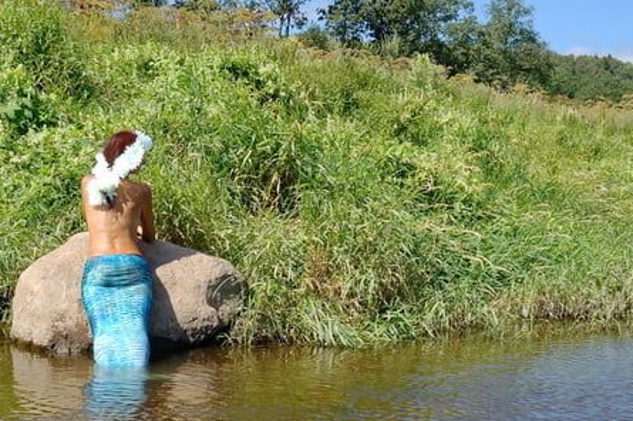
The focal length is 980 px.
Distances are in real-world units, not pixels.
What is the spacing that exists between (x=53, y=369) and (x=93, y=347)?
451 mm

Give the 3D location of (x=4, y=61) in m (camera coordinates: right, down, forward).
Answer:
(-3.85, -1.83, 12.09)

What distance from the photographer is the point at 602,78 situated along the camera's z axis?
2890 inches

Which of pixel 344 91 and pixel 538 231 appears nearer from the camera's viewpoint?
pixel 538 231

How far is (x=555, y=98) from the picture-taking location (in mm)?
23230

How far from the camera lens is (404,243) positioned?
9070 mm

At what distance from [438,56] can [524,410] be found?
43.9m

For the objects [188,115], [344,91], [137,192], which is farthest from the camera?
[344,91]

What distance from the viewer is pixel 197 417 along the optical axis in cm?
545

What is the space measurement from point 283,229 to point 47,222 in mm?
2142

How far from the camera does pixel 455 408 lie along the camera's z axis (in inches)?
228

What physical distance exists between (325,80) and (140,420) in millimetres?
9964

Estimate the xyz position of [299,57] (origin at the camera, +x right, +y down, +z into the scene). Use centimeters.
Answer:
(-29, -249, 1616)

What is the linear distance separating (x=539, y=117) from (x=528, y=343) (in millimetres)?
11442

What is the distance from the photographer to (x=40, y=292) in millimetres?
7409

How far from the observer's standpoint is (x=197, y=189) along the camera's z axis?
9.00 m

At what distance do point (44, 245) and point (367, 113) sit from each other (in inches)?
265

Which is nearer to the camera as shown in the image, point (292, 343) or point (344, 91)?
point (292, 343)

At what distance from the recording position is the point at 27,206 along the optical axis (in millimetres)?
8900

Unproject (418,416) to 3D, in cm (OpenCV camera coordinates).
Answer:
(59, 119, 562)

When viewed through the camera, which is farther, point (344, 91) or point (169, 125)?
point (344, 91)

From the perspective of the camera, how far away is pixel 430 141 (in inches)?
538

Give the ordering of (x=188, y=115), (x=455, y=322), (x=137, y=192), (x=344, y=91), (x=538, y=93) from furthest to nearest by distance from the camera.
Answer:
(x=538, y=93), (x=344, y=91), (x=188, y=115), (x=455, y=322), (x=137, y=192)
